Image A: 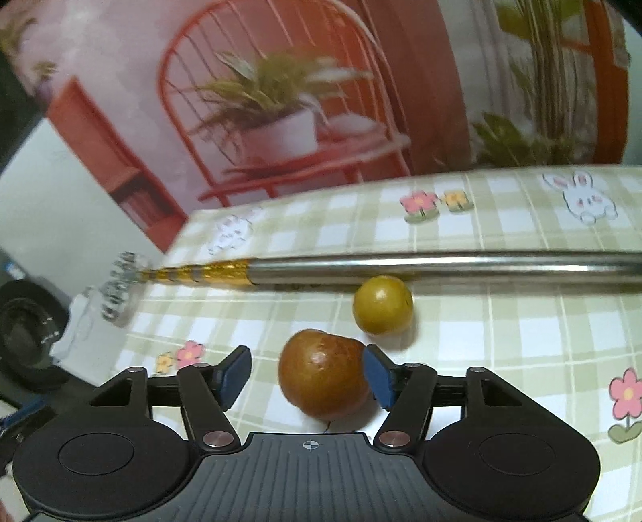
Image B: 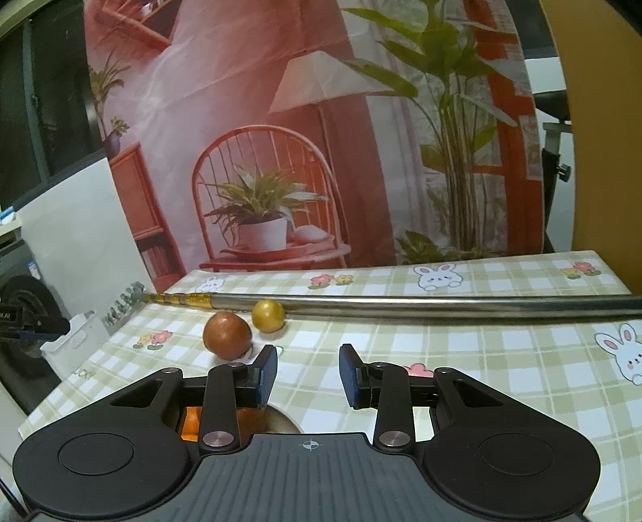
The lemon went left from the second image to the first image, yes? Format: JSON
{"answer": "no"}

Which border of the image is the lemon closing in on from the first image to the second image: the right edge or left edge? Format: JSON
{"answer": "left edge"}

